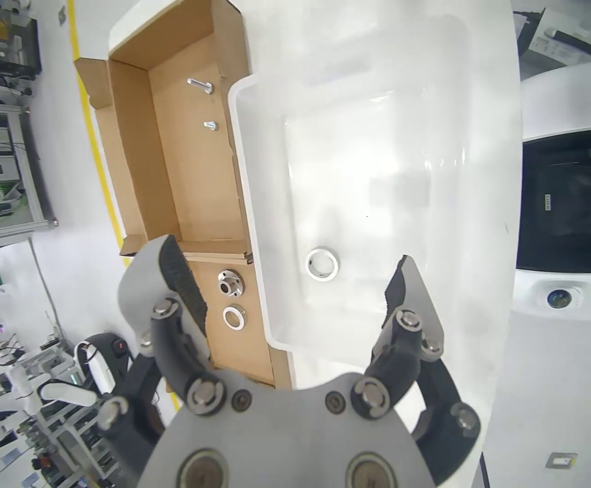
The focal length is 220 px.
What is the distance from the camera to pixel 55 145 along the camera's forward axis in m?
1.851

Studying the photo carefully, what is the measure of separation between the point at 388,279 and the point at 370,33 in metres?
0.285

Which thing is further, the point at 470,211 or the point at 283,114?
the point at 283,114

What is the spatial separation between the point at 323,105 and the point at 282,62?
80 millimetres

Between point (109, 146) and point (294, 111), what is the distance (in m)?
0.500

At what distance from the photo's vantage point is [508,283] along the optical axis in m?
0.232

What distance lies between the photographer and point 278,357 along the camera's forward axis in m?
0.371

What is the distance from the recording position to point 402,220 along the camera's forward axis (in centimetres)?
26.3

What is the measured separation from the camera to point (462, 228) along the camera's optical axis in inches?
9.38

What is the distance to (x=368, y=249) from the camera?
0.290m

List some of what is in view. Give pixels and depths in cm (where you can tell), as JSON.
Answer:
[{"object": "flanged hub", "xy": [230, 284], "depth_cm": 39.1}, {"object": "ring", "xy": [323, 264]}, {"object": "clear tray", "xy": [241, 152]}]

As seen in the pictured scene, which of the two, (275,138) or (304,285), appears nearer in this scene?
(275,138)

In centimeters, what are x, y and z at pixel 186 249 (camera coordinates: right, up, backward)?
(-16.9, -0.3, -36.4)

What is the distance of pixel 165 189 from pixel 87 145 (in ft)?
6.404

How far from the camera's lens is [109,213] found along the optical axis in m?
1.756

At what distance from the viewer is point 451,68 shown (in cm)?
20.5

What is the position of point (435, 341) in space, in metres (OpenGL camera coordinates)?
(0.054, -0.035, -0.079)

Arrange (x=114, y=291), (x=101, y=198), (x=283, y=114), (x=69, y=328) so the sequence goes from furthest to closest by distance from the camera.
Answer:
(x=69, y=328)
(x=114, y=291)
(x=101, y=198)
(x=283, y=114)
